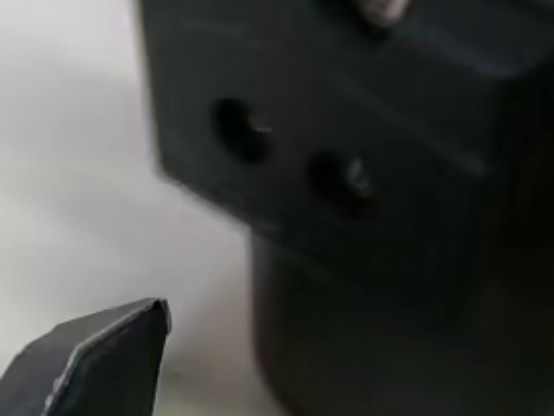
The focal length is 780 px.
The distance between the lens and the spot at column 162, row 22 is 3 inches.
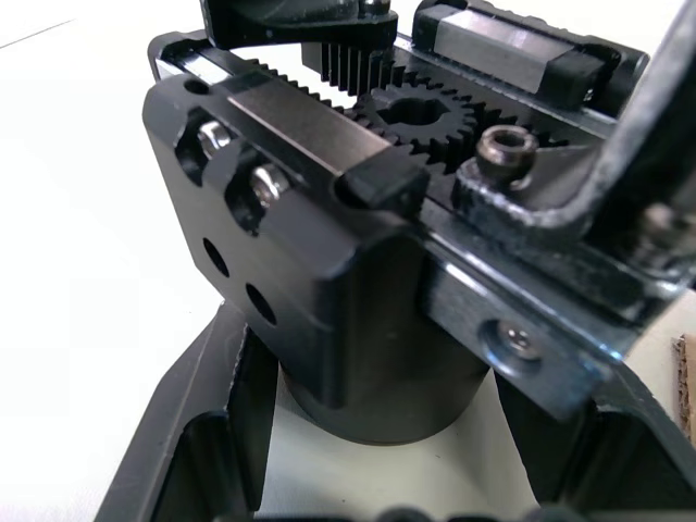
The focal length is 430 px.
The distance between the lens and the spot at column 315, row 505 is 3 inches.
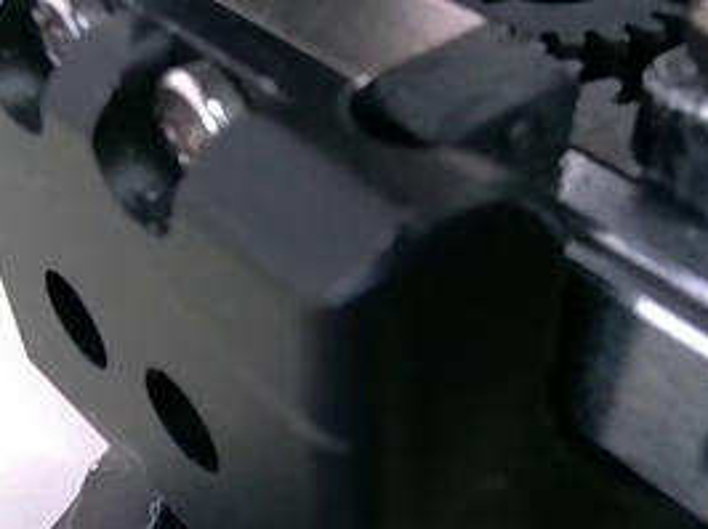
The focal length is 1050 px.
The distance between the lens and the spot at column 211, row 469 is 2 inches.
